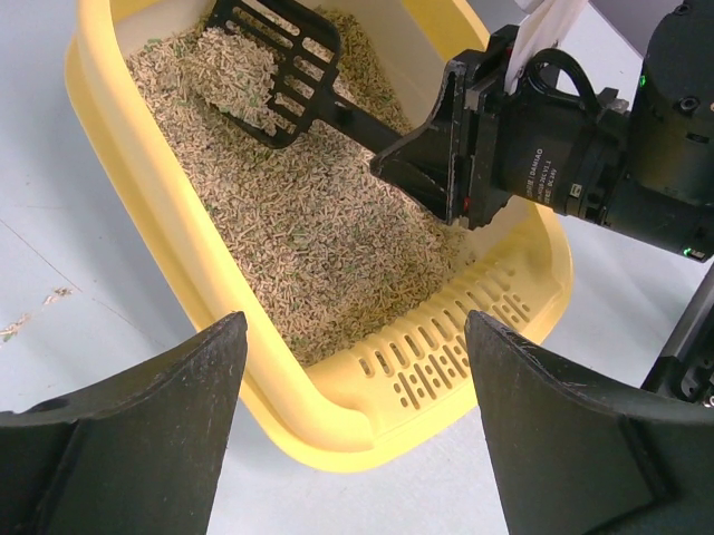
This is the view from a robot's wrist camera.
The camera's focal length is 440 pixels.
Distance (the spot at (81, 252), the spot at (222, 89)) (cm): 16
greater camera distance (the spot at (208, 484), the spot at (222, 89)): spot at (222, 89)
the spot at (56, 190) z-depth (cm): 33
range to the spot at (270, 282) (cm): 34
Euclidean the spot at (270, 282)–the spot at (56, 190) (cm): 18
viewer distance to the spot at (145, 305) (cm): 33
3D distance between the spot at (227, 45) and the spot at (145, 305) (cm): 21
